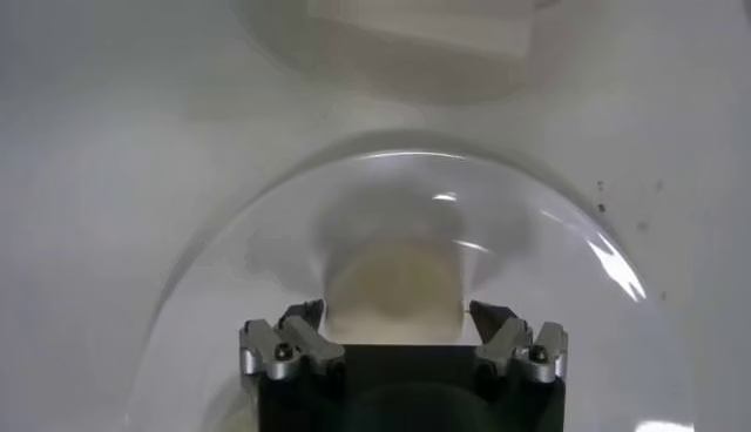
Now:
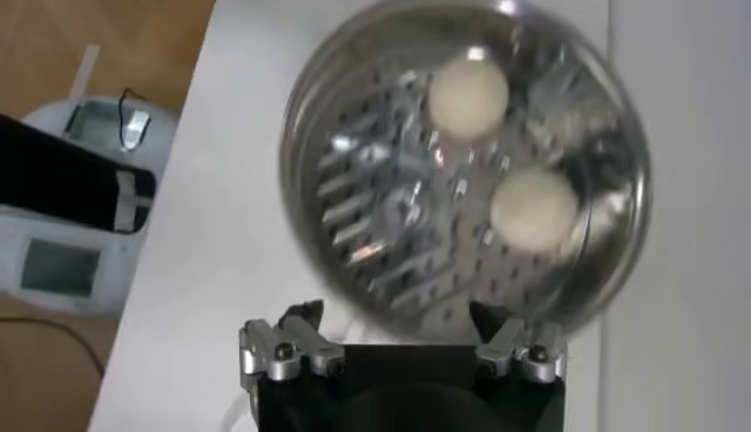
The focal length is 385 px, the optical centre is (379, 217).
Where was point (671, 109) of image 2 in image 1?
out of view
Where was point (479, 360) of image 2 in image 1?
on the gripper
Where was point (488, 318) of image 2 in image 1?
on the gripper
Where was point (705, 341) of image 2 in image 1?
out of view
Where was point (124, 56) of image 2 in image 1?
out of view
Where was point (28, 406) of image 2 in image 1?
out of view
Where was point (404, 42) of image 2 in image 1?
out of view
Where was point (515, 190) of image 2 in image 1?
out of view
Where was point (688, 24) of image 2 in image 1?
out of view
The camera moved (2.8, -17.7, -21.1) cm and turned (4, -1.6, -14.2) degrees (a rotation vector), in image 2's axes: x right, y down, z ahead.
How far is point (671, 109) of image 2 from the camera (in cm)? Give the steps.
Same point in image 1: out of view, so can't triangulate
Depth ≈ 50.2 cm
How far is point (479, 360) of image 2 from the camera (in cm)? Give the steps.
Same point in image 1: it moves with the camera, so can't triangulate
Depth ≈ 15.1 cm
